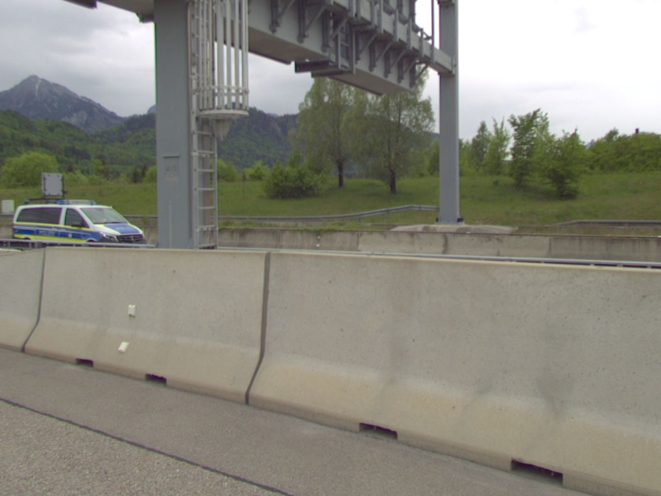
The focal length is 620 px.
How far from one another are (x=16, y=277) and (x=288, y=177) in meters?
47.6

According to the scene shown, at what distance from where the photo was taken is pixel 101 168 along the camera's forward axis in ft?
217

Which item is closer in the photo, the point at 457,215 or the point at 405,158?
the point at 457,215

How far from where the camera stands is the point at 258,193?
201 ft

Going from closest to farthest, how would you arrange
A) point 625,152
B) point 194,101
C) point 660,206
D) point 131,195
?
point 194,101 → point 660,206 → point 625,152 → point 131,195

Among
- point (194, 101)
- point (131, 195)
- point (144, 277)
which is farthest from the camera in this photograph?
point (131, 195)

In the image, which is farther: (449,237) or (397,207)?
(397,207)

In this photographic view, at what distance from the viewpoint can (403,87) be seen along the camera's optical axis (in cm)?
1977

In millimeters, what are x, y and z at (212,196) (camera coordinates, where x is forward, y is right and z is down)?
(9690, -1836, -775)

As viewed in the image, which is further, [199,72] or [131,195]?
[131,195]

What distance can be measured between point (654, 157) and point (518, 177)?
51.1 feet

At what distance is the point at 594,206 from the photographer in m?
41.5

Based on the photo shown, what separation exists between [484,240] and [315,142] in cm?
3617

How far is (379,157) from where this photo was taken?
49155 millimetres

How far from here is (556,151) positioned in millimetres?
49792

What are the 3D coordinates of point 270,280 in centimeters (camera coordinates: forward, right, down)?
(498, -48, 25)

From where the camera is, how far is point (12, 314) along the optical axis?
7.43m

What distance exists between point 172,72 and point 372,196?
146 feet

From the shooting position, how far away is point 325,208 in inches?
1978

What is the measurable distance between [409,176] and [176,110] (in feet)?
136

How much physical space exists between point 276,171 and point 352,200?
8.13 meters

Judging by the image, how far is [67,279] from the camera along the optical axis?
6.84 metres

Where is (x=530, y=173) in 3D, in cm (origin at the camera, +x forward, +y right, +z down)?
(5135, 1657, -605)
